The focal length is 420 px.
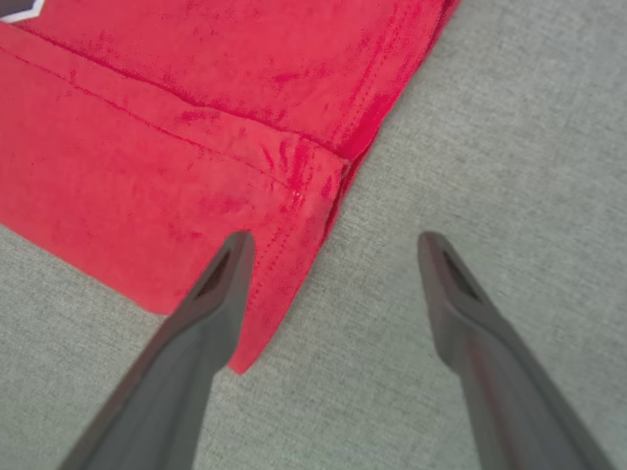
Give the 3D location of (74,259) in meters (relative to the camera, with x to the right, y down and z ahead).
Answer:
(-0.094, 0.010, 0.166)

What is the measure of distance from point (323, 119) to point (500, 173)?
71mm

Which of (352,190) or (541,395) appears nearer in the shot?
(541,395)

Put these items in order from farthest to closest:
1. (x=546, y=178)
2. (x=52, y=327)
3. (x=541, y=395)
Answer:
(x=52, y=327) → (x=546, y=178) → (x=541, y=395)

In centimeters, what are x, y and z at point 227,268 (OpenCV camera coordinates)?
(-1.9, 0.7, 9.2)

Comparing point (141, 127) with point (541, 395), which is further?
point (141, 127)

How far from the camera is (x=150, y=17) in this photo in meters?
0.158

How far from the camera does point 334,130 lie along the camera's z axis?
6.07 inches

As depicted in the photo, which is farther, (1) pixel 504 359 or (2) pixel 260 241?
(2) pixel 260 241

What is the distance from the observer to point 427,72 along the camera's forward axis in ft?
0.503

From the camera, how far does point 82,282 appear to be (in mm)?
169

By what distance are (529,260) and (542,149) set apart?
43 millimetres

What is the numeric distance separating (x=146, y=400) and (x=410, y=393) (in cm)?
12.1

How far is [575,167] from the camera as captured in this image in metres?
0.153

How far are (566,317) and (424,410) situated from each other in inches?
2.60

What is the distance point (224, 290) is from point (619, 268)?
0.499 ft

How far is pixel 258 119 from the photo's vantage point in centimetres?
15.6

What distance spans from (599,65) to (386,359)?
0.141 metres

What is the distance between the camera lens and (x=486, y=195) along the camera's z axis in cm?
15.4

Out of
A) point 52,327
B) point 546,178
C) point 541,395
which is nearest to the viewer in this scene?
point 541,395

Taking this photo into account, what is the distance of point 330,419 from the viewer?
166 millimetres

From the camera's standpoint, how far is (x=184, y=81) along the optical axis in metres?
0.157

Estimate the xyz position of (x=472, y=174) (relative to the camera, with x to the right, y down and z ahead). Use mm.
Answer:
(60, -23, 154)
